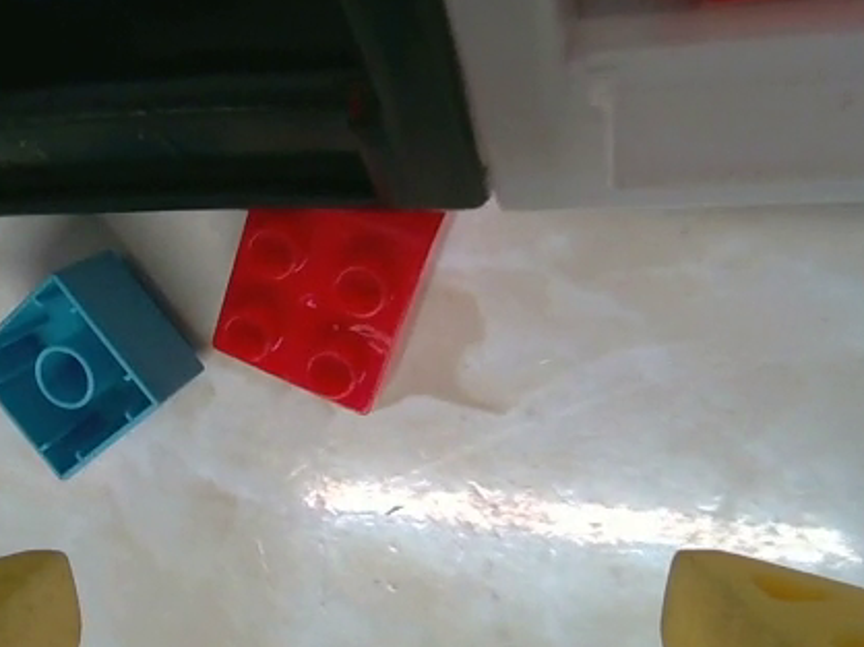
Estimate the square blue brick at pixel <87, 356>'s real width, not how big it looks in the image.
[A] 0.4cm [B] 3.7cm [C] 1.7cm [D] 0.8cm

B

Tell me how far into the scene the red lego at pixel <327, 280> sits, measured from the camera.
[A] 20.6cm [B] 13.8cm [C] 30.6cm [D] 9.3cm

B

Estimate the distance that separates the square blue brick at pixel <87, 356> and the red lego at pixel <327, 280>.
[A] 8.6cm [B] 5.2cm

B

